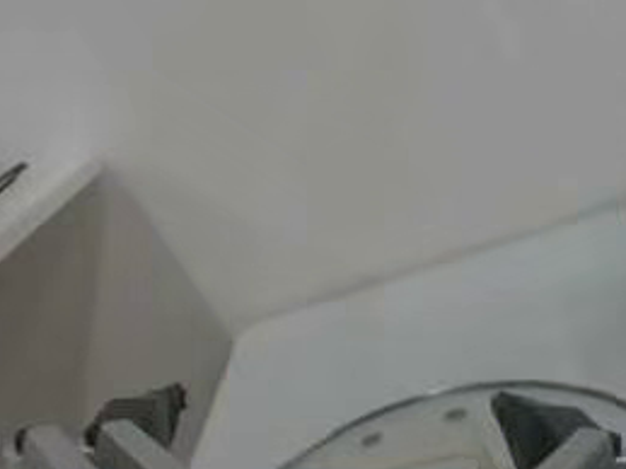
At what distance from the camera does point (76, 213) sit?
728 mm

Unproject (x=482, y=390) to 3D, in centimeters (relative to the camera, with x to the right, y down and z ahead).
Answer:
(10.8, 9.9, 50.9)

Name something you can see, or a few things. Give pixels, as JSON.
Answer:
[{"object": "lid", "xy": [426, 424]}]

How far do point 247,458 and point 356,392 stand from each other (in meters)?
0.088

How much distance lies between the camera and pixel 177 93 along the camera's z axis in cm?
68.1

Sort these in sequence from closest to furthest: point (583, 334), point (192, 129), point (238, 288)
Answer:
point (583, 334) < point (192, 129) < point (238, 288)

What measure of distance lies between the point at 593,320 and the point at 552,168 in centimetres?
17.5

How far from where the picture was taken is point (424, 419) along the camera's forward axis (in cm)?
49.6

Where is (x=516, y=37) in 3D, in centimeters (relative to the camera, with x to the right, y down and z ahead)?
(16.3, -15.8, 63.4)

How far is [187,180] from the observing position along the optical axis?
70.9 centimetres

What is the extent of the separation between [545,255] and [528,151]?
0.293ft

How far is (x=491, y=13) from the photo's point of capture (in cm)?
62.9

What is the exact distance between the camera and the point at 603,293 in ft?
1.843

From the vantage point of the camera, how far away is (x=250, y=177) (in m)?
0.702

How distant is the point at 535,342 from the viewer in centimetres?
54.1

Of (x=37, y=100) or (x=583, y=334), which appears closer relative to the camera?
(x=583, y=334)

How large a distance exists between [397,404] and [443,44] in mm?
294

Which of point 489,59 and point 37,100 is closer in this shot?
point 489,59
